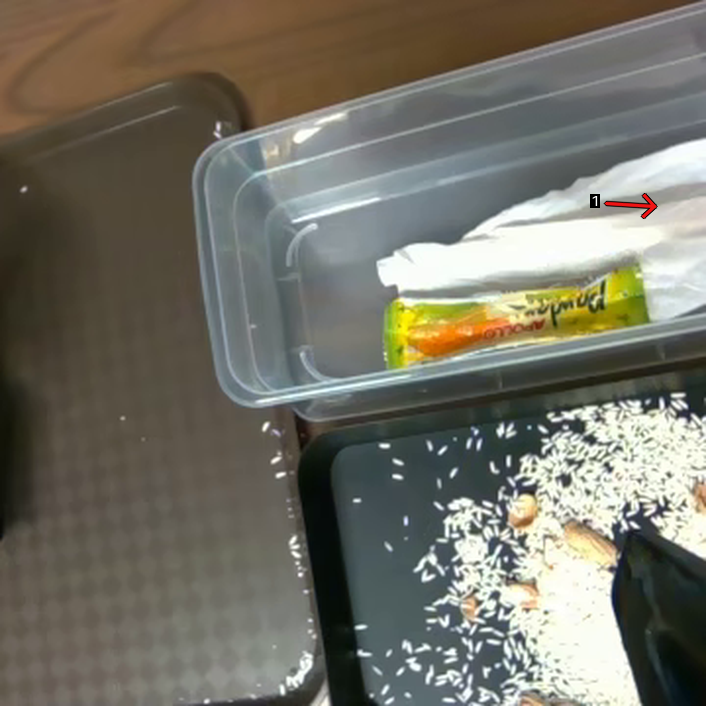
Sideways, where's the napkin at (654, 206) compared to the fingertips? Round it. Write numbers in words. Right nineteen centimetres
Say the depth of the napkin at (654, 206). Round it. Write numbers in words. Thirty-three centimetres
